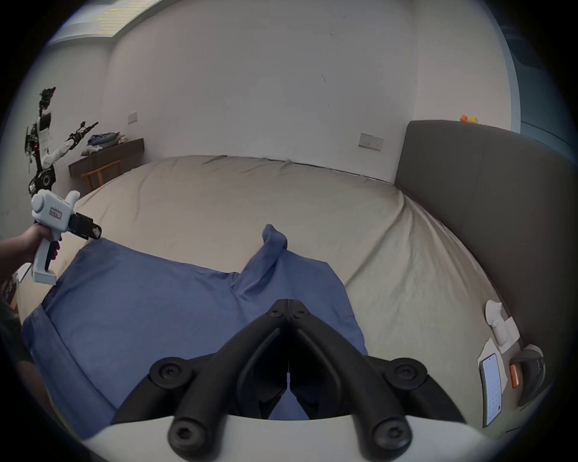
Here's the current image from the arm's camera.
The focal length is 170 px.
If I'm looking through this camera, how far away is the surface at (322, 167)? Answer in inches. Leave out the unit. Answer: 45.8
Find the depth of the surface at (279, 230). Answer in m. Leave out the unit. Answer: 0.414
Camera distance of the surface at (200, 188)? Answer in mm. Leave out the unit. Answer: 604
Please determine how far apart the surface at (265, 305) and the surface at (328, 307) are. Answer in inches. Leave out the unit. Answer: 3.8
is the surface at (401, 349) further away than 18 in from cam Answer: no
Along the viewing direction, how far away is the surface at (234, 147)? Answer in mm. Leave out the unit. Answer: 1140
